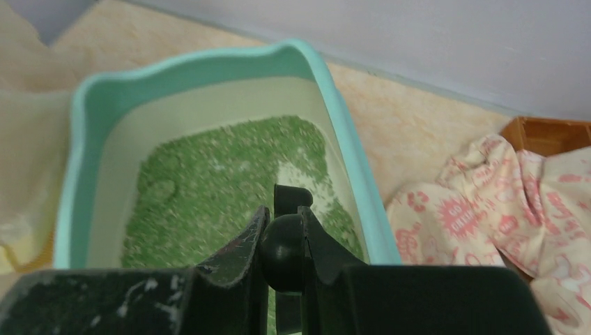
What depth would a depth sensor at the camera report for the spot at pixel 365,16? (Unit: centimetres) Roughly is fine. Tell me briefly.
47 centimetres.
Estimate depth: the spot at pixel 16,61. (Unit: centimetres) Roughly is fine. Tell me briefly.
28 centimetres.
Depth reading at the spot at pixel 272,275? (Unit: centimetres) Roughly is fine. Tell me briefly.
About 10 centimetres from the camera.
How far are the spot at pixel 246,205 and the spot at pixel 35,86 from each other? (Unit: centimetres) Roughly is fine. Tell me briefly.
Just about 26 centimetres.
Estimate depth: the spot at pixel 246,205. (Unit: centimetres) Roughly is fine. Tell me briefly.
Approximately 42 centimetres.
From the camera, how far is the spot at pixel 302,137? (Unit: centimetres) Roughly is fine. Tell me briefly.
47 centimetres from the camera.
